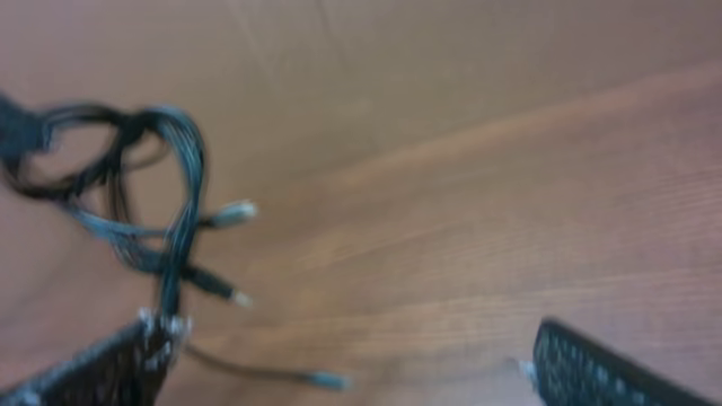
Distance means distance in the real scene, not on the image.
**How far do you reckon point (417,43) is from point (654,215)?**
40.4cm

**Can you tell how far point (654,215) is from the camera?**
37.6cm

**Tell me the distance from the viewpoint to point (390,78).**
62.9cm

